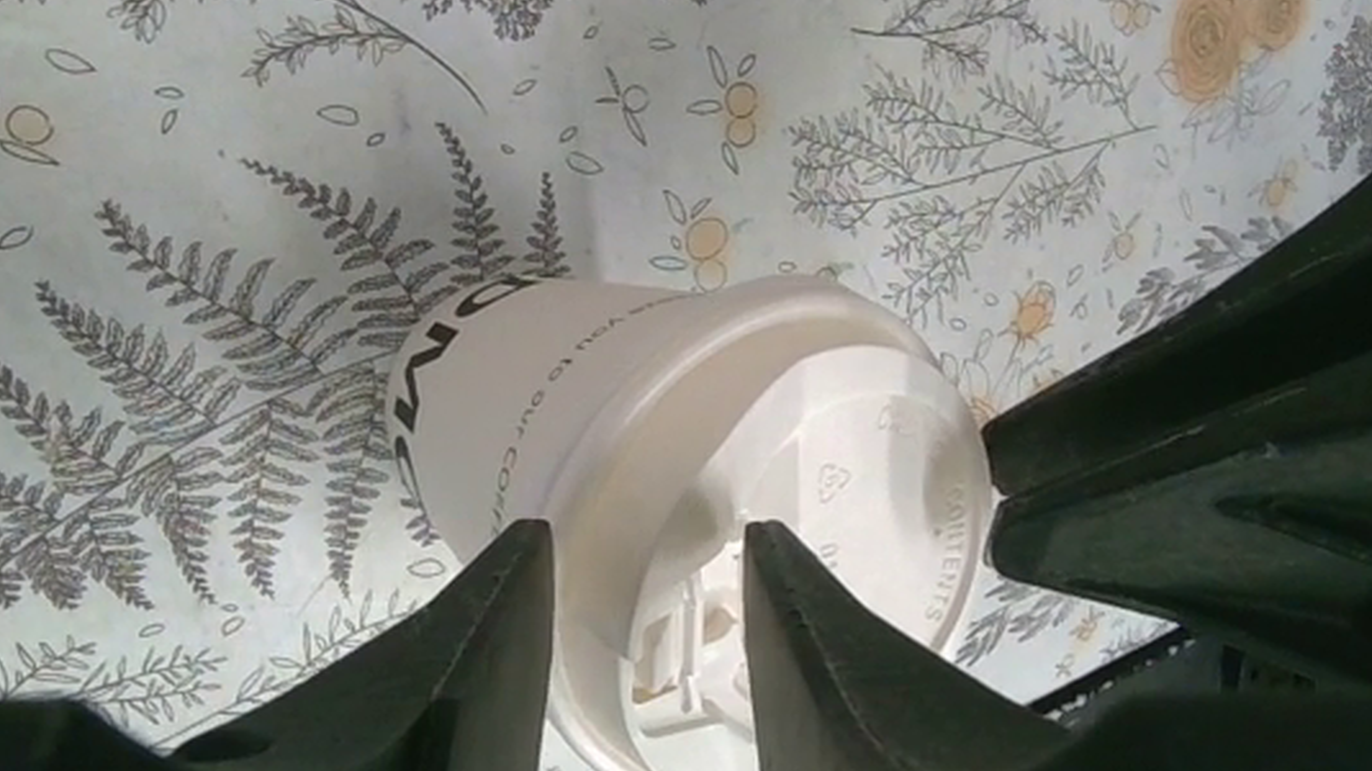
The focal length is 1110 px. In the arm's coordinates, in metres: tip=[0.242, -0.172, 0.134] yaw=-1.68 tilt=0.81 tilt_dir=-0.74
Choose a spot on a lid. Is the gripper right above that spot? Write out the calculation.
Lid: at (782, 479)
Going straight down, the gripper lands at: (618, 505)
Gap right in the picture ~ 0.024 m
Gap up in the picture ~ 0.003 m
Picture right, in the arm's axes = (cos(yaw), sin(yaw)) = (cos(-1.68), sin(-1.68)) = (-0.109, -0.994)
Picture up, in the arm's axes = (-sin(yaw), cos(yaw)) = (0.994, -0.109)
Move = gap right * picture right + gap up * picture up = 0.024 * (-0.109, -0.994) + 0.003 * (0.994, -0.109) = (0.000, -0.024) m
Target = tip + move = (0.242, -0.172) + (0.000, -0.024) = (0.242, -0.196) m
Distance to move = sqrt(0.000**2 + (-0.024)**2) = 0.024 m
Lined up (within 0.02 m)? 0.024 >= 0.02, so no
